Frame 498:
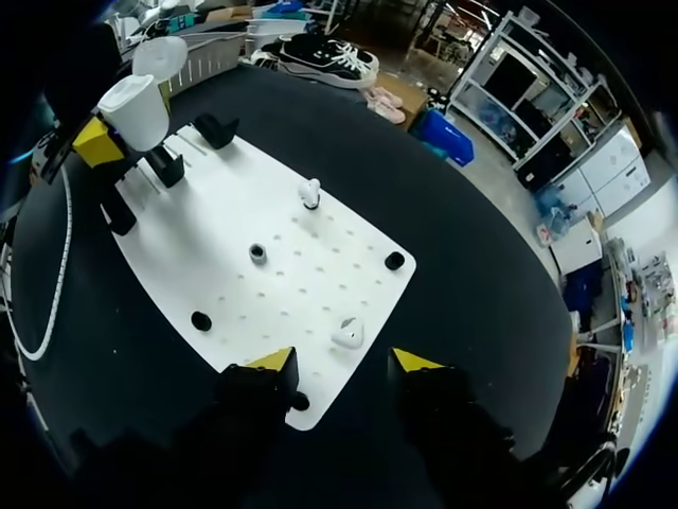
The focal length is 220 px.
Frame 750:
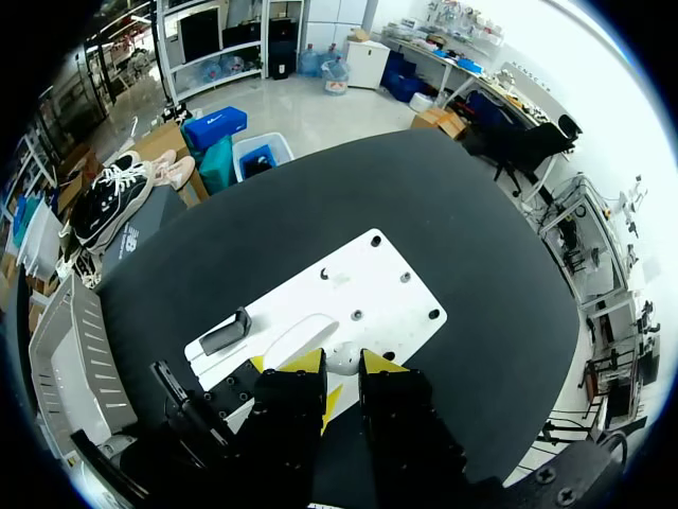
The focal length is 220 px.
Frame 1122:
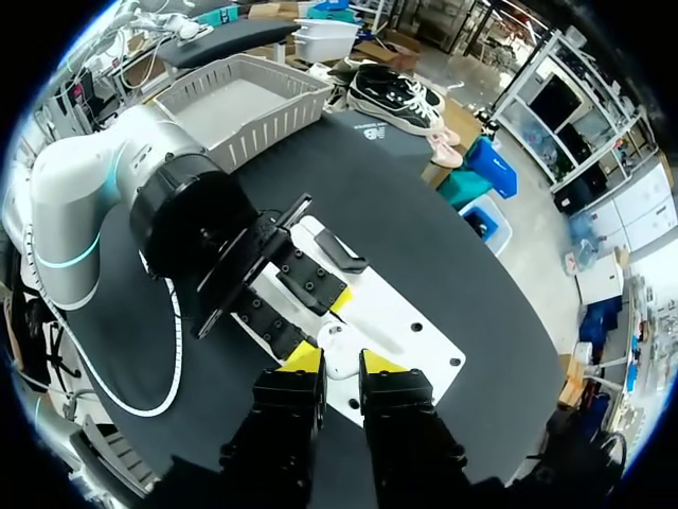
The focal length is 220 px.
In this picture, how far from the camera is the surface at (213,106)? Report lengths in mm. 346 mm
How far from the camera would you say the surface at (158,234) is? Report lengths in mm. 76 mm
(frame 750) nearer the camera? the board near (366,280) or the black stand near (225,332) the black stand
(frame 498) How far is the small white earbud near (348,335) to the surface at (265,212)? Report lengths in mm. 113 mm
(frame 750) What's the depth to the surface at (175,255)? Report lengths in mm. 253 mm
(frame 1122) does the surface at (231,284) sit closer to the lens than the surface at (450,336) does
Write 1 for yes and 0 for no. 1
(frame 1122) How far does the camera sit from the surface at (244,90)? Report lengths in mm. 370 mm
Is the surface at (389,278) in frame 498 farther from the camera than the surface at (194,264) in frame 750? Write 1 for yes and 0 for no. 0
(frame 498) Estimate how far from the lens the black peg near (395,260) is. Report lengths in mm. 170 mm
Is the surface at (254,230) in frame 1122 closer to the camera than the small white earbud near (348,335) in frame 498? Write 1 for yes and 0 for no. 0
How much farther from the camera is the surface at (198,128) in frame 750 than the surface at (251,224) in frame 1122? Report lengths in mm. 674 mm
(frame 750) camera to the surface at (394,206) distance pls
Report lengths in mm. 334 mm
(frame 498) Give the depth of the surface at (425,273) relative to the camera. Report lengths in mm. 189 mm
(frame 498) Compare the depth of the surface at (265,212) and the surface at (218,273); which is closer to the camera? the surface at (218,273)
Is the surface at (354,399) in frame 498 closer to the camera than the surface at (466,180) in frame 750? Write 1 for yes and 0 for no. 1
